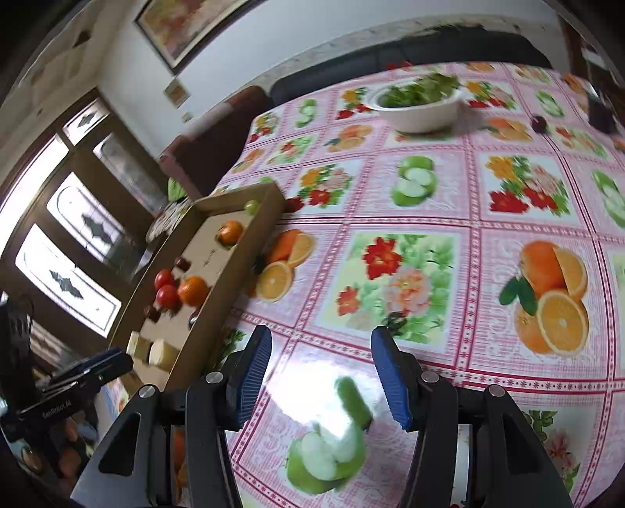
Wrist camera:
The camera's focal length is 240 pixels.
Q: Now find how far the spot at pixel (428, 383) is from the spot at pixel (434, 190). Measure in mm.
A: It's about 192 millimeters.
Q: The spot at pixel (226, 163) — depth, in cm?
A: Maybe 135.3 centimeters.
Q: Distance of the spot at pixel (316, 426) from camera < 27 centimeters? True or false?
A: True.
